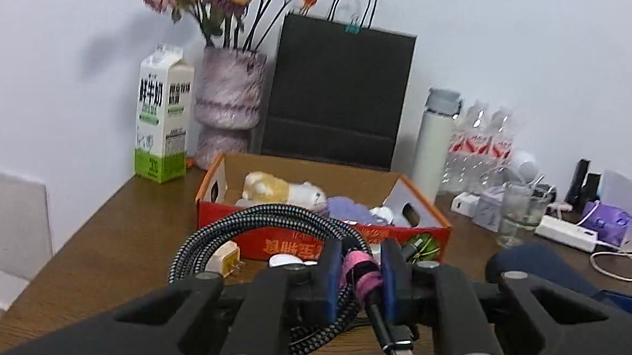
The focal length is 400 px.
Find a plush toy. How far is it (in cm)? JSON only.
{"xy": [263, 187], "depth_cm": 58.9}
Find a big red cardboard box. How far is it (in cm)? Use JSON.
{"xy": [371, 187], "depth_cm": 74.1}
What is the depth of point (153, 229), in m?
0.492
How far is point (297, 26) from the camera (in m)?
0.724
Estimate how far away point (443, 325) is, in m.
0.073
